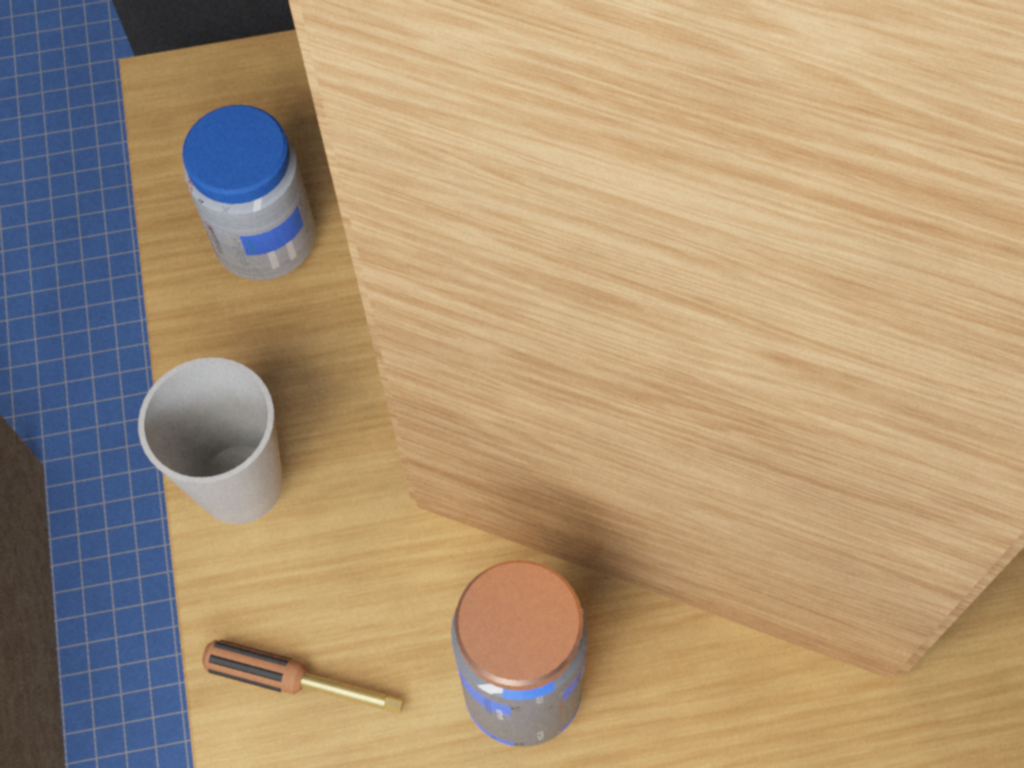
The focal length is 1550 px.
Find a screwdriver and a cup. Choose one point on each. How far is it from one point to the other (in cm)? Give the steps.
Screwdriver: at (284, 675), depth ≈ 86.4 cm
Cup: at (215, 437), depth ≈ 91.8 cm
Gap in the image plane ≈ 13.9 cm
Depth gap = 91.8 - 86.4 = 5.4 cm
Distance = √(gap in the image plane² + depth gap²) = √(13.9² + 5.4²) = 14.9 cm
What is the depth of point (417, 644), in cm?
88.8
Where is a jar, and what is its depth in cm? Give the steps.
Position in the image: (520, 652)
Opposite edges: (454, 653), (585, 653)
Span in the image = 585 - 454 = 131 px
Real span ≈ 6.3 cm
Distance from the camera = focal length · real span / span in the image = 1550 · 6.3 / 131 = 74.5 cm
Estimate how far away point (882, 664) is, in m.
0.856
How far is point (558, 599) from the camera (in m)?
0.745
